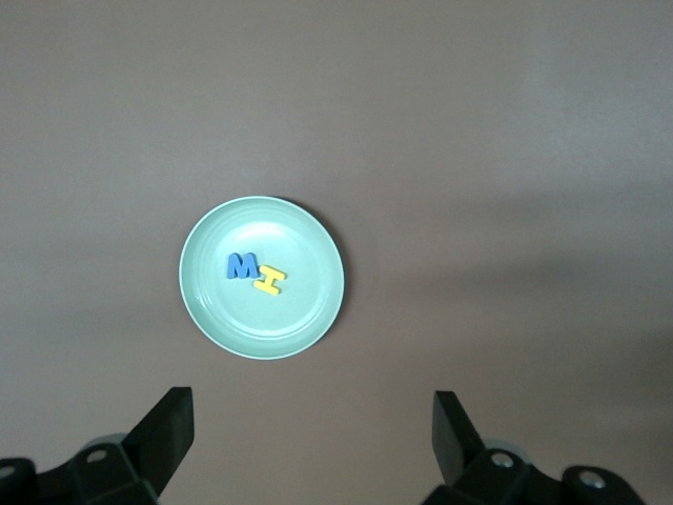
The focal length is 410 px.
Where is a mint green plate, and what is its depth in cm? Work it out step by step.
Position in the image: (258, 325)
Endpoints: (180, 278), (343, 278)
Size in the image = 343 − 180 = 163 px
Real size ≈ 19.8 cm
Distance = focal length × real size / size in the image = 410 × 19.8 / 163 = 49.8 cm
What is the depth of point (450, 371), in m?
0.513
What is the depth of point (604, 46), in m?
0.437
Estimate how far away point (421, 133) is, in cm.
46.7
